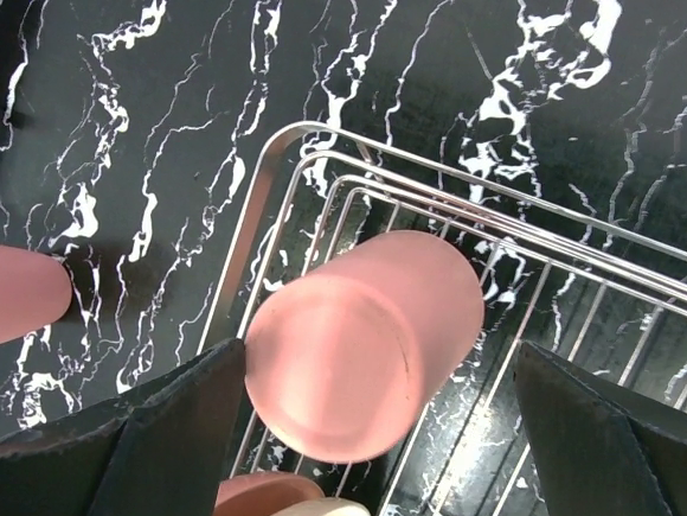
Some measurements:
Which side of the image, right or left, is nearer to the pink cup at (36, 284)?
left
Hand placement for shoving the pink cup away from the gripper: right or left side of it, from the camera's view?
right
